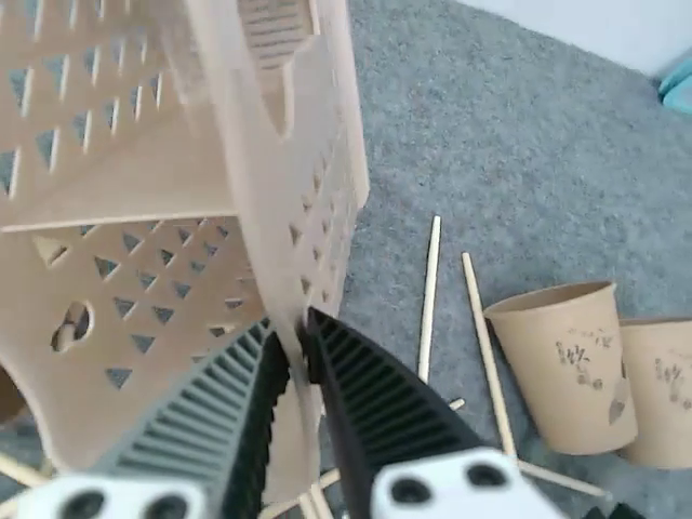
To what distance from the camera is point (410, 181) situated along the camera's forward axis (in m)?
0.324

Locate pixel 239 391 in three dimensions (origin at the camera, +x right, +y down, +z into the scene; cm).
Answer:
(-2.1, 2.6, 9.8)

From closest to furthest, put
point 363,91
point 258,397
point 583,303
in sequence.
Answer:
point 258,397
point 583,303
point 363,91

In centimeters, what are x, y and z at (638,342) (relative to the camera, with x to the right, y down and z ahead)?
(16.9, 4.7, 28.2)

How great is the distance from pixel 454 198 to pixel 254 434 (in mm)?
268

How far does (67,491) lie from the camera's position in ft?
0.236

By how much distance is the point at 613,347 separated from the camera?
0.848ft

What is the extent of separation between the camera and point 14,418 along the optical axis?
197 millimetres

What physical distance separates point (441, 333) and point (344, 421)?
209mm

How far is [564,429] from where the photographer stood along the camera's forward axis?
26.9 centimetres

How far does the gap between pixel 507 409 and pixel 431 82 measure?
23.6 cm

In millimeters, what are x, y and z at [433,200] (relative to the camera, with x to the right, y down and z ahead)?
(59, -41, 325)

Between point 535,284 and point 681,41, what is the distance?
331 millimetres

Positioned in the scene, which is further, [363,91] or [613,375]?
[363,91]

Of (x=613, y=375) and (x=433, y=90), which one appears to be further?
(x=433, y=90)

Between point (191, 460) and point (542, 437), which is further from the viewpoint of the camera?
point (542, 437)

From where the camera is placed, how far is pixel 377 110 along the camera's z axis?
33.4 centimetres

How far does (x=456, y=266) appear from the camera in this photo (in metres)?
0.314

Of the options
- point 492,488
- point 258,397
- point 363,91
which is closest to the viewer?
point 492,488

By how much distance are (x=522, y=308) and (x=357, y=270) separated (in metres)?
0.112

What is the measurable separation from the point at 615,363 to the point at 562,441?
0.053m

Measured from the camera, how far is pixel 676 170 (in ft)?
1.502

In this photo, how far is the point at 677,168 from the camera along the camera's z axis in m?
0.460
